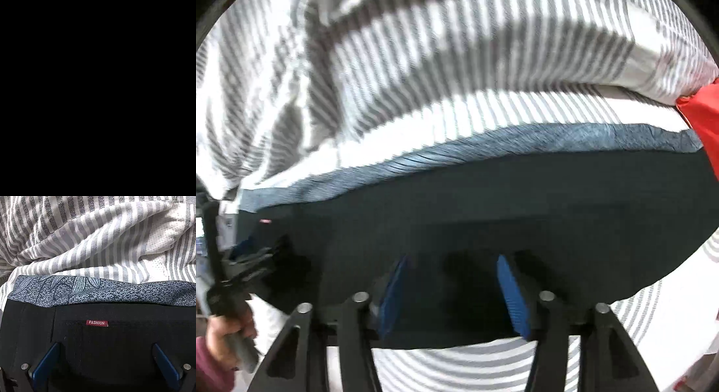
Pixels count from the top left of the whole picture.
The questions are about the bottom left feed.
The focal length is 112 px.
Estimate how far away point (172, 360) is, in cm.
7.1
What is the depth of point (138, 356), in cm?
11.0
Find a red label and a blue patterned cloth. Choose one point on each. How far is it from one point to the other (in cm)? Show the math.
Red label: pixel (97, 323), depth: about 12.8 cm
Blue patterned cloth: pixel (105, 292), depth: about 14.1 cm
Difference in the image plane: about 3.9 cm
Depth difference = 14.1 - 12.8 = 1.3 cm
Total distance = sqrt(difference in the image plane^2 + depth difference^2) = sqrt(3.9^2 + 1.3^2) = 4.1 cm
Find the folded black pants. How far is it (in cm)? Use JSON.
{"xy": [123, 350], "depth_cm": 11.4}
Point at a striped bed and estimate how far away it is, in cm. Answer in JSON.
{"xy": [96, 241], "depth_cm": 13.9}
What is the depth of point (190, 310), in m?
0.14
